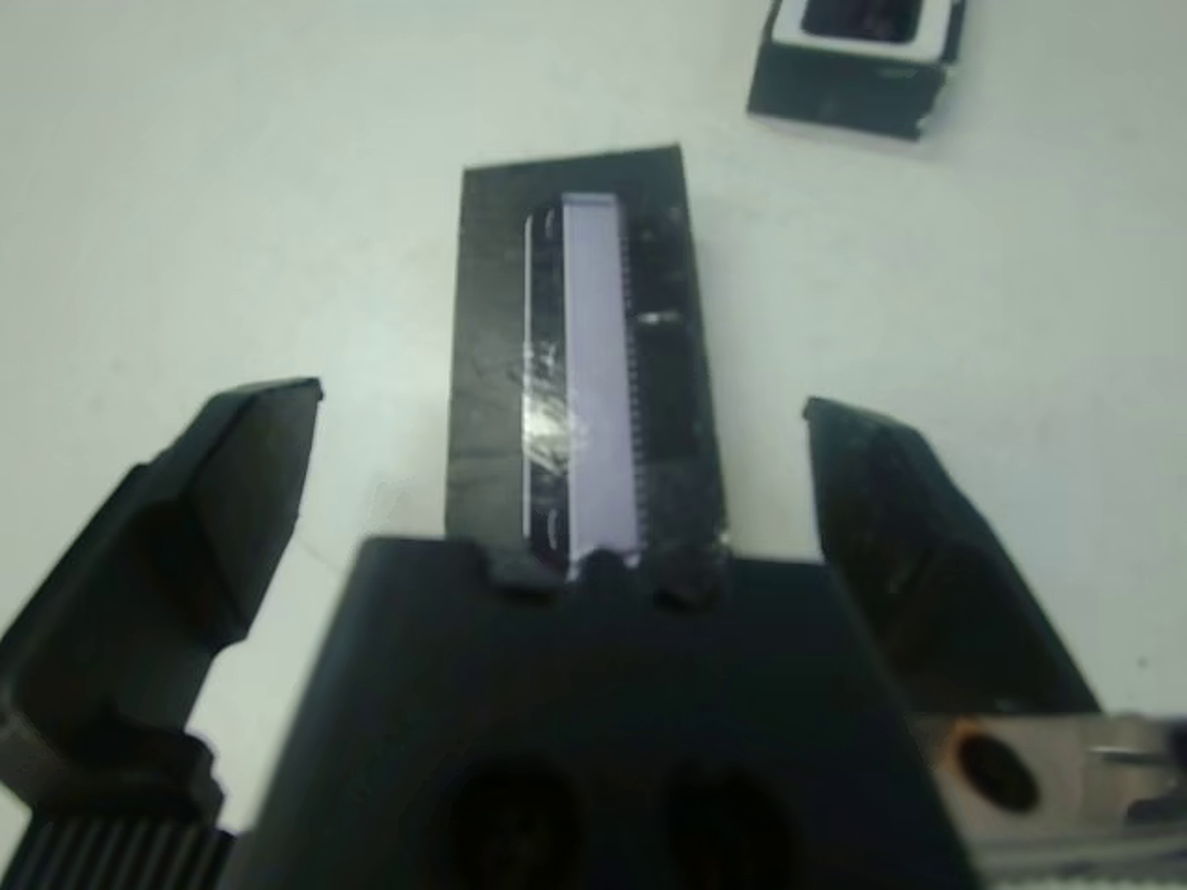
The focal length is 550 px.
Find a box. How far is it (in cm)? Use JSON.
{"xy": [583, 440], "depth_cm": 10.9}
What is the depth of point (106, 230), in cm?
18.9
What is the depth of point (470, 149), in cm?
17.9
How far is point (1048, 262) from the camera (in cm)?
13.9
